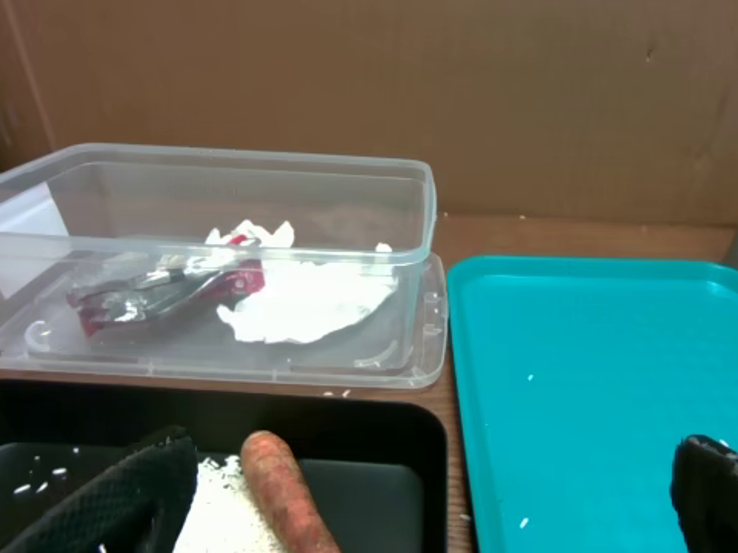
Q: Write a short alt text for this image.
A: A robot gripper's view of a tabletop with a black tray, a clear plastic bin and a turquoise tray.
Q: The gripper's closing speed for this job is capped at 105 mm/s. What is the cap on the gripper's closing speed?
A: The closing speed is capped at 105 mm/s.
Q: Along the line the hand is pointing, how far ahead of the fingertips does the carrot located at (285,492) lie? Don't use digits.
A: ten centimetres
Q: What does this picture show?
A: Between two dark gripper fingers, a black tray holds an orange-brown carrot-like object and white grains, with a clear plastic container behind it and a turquoise tray to the right.
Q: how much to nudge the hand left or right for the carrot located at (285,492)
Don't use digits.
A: left seven centimetres
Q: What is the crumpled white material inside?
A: The clear plastic container
